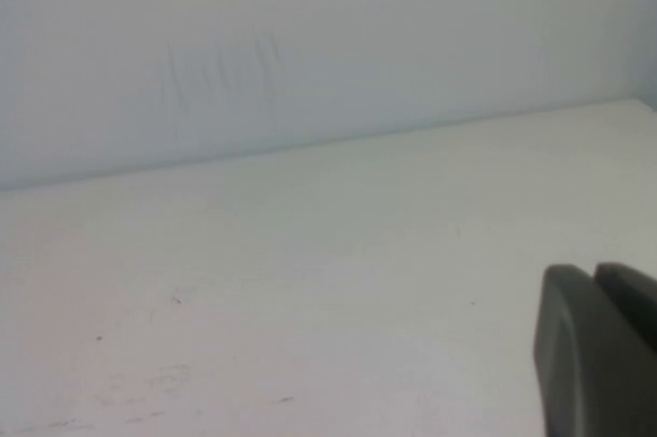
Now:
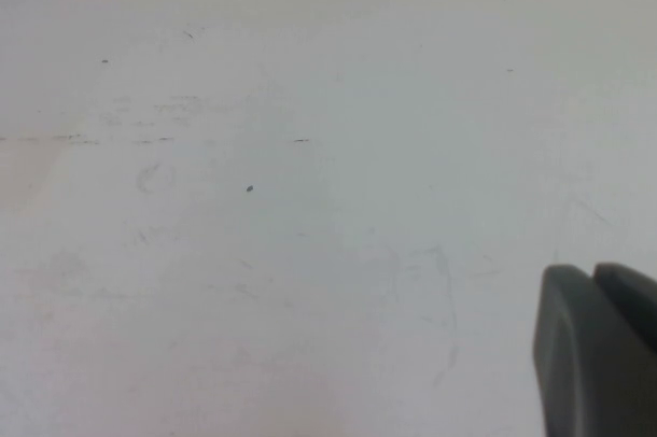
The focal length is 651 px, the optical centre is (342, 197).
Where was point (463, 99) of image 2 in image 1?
[432, 337]
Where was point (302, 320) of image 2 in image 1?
out of view
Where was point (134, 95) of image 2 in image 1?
[125, 370]
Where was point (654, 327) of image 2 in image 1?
on the gripper
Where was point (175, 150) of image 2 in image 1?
[165, 424]
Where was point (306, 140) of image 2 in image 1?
[290, 398]
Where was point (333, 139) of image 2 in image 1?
[315, 393]
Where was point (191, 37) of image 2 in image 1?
[178, 303]
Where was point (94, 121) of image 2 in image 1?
[88, 402]
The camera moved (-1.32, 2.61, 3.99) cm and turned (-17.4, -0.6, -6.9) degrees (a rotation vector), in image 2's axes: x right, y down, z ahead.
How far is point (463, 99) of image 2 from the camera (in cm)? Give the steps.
In image 1: (432, 337)
Lens distortion: small
Without the rotation = (432, 337) rotated by (17.4, 0.6, 6.9) degrees = (432, 148)
Shift in y = 148 − 99 = 49 px
Pixels from centre = 148 − 197 = -49 px
Depth = (focal length × move down − pixels from centre × move ahead) ÷ shift = (651 × 2.61 − (-49) × 3.99) ÷ 49 = (1699.11 − (-195.51)) ÷ 49 = 1894.62 ÷ 49 = 38.7 cm
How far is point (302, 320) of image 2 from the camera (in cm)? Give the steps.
In image 1: out of view, so can't triangulate
Estimated depth ≈ 27.8 cm
